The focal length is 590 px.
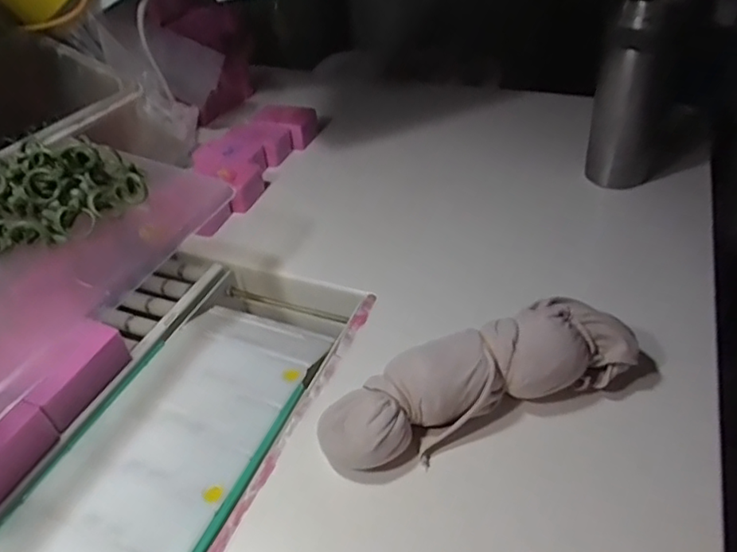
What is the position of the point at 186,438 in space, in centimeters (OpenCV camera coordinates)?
(-11.7, 10.5, 37.6)

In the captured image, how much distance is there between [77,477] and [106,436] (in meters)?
0.030

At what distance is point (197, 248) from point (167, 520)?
271mm

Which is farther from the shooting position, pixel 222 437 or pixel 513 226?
pixel 513 226

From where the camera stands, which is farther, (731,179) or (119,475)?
(731,179)

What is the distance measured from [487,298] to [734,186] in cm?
75.7

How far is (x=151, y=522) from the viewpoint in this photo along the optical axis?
0.334 metres

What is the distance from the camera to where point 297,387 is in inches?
15.86

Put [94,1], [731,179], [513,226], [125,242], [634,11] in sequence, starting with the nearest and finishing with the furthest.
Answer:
[125,242] → [634,11] → [94,1] → [513,226] → [731,179]

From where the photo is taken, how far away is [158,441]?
0.374 metres

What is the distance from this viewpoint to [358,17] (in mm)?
1255

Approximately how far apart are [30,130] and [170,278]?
0.245 m

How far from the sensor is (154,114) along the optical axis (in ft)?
1.992

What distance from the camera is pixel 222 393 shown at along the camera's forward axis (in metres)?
0.402

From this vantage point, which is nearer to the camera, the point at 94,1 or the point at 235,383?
the point at 235,383

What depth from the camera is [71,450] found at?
37.4 centimetres

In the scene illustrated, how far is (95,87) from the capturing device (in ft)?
1.822

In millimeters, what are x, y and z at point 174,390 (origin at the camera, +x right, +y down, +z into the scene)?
(-134, 79, 404)

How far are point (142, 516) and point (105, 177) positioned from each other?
9.58 inches

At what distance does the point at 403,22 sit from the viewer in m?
1.118

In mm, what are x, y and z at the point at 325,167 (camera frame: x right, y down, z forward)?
(-51, -127, 683)

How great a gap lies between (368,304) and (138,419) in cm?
19.0

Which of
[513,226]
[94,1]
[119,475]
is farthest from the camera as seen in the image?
[513,226]
